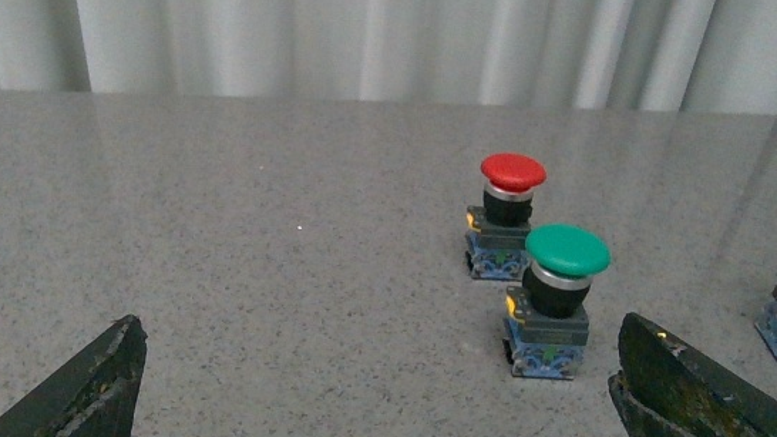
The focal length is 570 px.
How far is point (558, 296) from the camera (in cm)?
26.5
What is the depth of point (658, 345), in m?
0.087
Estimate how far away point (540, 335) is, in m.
0.275
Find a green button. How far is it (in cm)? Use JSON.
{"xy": [567, 249], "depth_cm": 26.0}
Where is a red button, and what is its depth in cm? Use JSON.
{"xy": [518, 174], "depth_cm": 33.6}
